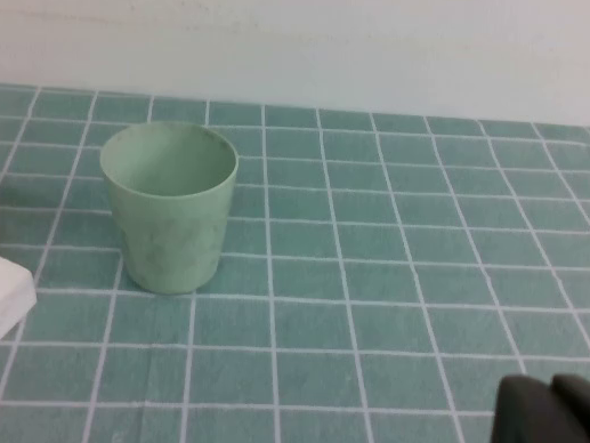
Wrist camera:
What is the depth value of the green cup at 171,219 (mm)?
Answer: 375 millimetres.
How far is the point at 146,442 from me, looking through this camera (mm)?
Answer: 351 millimetres.
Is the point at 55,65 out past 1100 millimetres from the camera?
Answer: No.
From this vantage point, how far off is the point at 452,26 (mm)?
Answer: 608 millimetres.
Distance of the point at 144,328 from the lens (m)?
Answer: 0.410 metres.
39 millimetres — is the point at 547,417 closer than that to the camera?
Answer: No.
